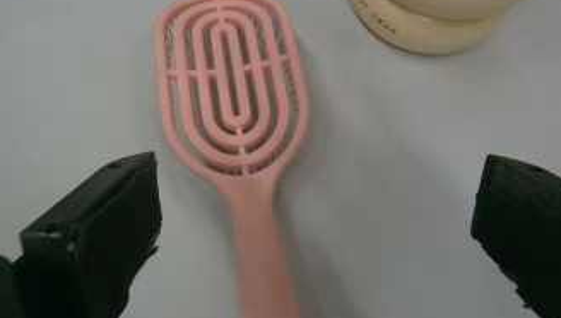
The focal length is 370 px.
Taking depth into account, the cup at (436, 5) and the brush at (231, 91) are 11.6 cm apart.
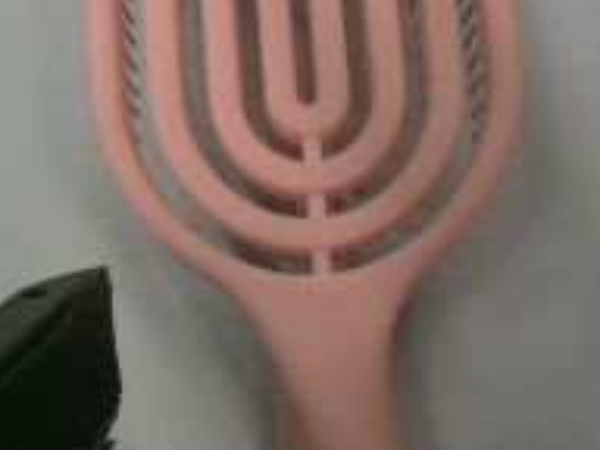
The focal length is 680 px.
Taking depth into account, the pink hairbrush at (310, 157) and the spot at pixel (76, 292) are 4.8 cm apart.
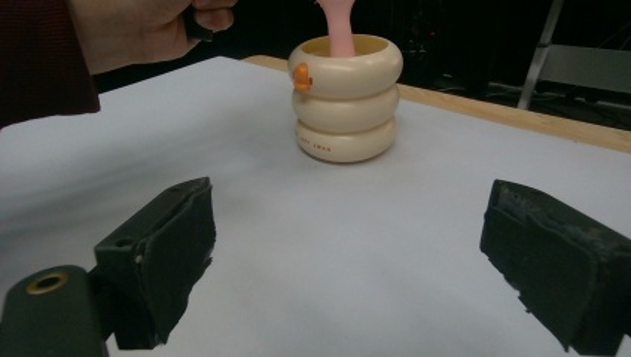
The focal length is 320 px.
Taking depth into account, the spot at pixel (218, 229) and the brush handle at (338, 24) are 20.1 cm apart.
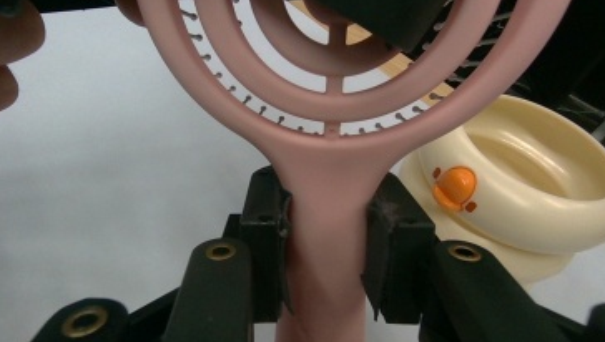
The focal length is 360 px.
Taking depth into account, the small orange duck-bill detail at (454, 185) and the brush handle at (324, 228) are 11.2 cm apart.
